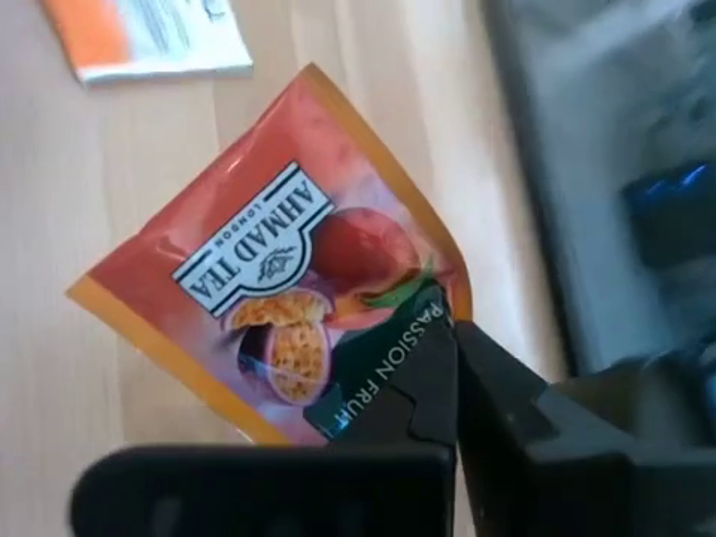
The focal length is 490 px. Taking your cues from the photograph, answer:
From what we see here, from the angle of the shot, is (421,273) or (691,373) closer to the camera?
(421,273)

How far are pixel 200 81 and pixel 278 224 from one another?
0.521 feet

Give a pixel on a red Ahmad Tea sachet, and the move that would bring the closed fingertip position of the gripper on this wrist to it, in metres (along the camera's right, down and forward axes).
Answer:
[276, 284], offset (-0.036, -0.014, -0.005)

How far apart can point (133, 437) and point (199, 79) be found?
0.15 metres

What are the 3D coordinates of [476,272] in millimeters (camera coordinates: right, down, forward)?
(81, 2, 325)

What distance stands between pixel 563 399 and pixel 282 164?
0.07m

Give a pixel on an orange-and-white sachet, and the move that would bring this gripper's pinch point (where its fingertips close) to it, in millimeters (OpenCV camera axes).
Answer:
[149, 30], offset (-109, -121, 107)

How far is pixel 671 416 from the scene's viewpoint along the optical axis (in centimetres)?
25.7

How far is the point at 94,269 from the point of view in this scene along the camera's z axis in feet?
0.32

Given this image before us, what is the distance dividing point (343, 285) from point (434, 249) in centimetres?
2.2

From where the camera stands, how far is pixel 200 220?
3.86 inches

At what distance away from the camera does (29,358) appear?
167 millimetres

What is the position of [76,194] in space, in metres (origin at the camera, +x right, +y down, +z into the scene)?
(-0.104, -0.027, 0.187)

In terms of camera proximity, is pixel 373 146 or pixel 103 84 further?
pixel 103 84

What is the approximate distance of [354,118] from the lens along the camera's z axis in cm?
9.9

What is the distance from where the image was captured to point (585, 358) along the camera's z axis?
39.5 centimetres

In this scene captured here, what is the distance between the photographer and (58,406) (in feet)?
0.55

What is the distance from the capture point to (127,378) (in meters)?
0.18

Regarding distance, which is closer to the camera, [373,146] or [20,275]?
[373,146]
